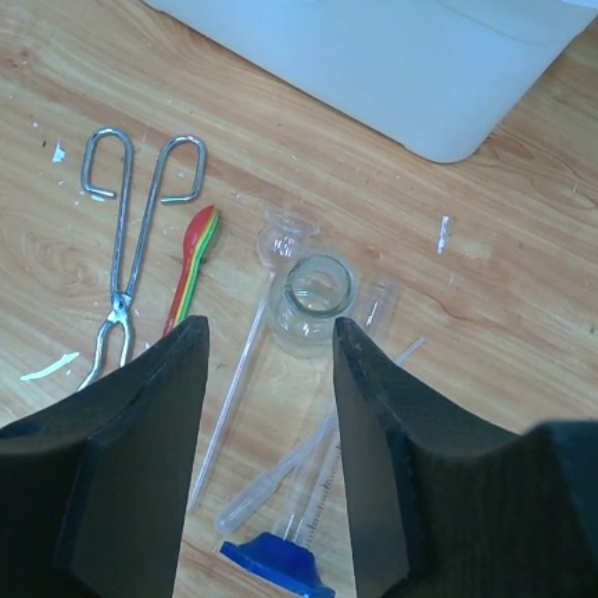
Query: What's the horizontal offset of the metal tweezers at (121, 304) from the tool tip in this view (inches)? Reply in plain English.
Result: Estimate: 3.7 in left.
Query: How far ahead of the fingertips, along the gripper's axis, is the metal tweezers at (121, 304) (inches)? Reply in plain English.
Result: Something like 4.1 in.
